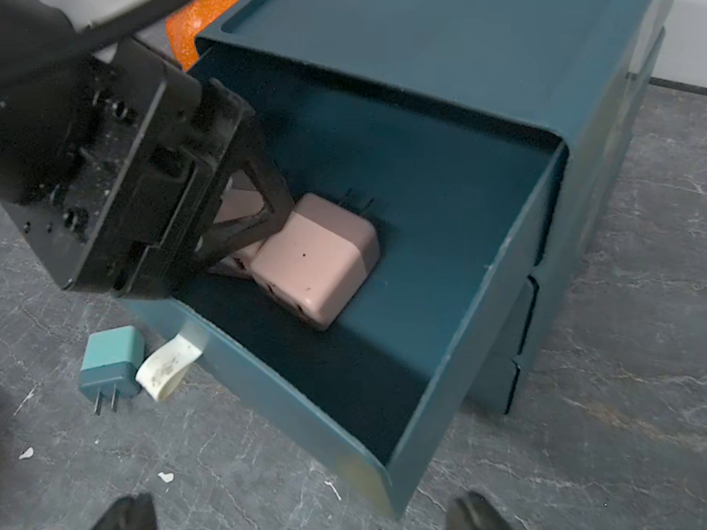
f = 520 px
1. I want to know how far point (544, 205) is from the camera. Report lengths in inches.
roughly 8 inches
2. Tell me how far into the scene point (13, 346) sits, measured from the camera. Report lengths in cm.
roughly 43 centimeters
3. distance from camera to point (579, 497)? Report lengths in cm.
roughly 33 centimeters
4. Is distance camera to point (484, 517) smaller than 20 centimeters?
yes
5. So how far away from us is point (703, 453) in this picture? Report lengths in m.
roughly 0.34 meters
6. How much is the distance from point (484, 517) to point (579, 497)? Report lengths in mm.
roughly 276 millimeters
